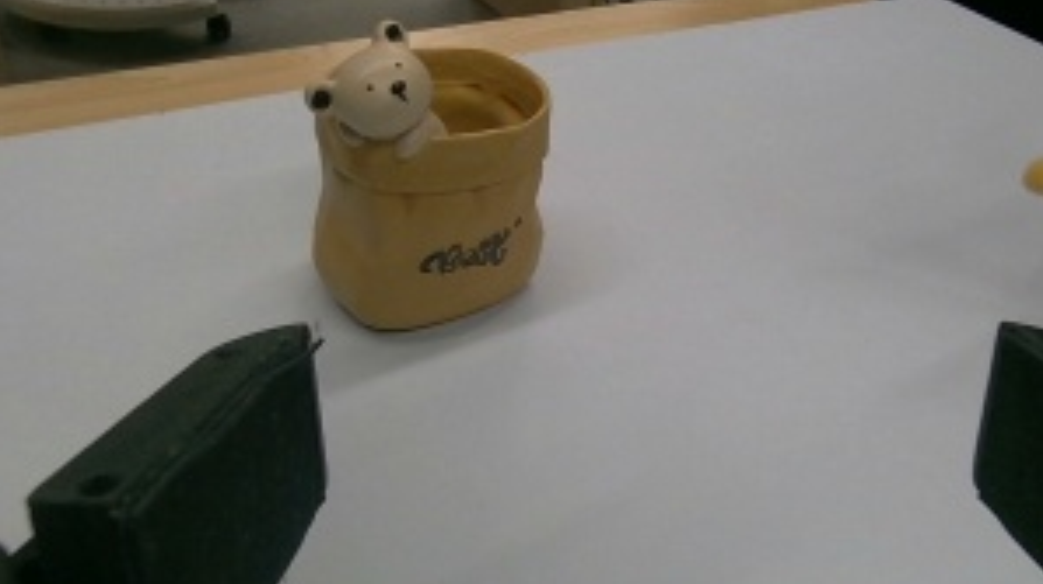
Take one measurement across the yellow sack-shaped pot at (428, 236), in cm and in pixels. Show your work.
True span ≈ 7.1 cm
Opposite edges: (325, 186), (538, 191)
Apparent span = √((538 - 325)² + (191 - 186)²) = 213 px
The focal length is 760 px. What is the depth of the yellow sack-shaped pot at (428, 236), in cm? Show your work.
Depth = focal length · true span / apparent span = 760 · 7.1 / 213 = 25.3 cm
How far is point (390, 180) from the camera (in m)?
0.232
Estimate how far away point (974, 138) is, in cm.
44.2
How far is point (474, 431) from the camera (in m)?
0.245
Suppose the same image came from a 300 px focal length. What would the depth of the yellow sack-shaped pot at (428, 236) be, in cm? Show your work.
Depth = focal length · true span / apparent span = 300 · 7.1 / 213 = 10.0 cm
